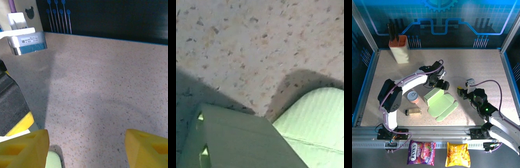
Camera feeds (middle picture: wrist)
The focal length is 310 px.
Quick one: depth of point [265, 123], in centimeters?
~16.5 cm.

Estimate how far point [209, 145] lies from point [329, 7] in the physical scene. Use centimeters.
~11.3 cm.

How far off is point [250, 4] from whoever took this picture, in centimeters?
~16.5 cm.

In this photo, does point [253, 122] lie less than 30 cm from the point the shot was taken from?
Yep.

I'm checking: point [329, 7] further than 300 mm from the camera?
Nope.

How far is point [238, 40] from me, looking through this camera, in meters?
~0.167 m.

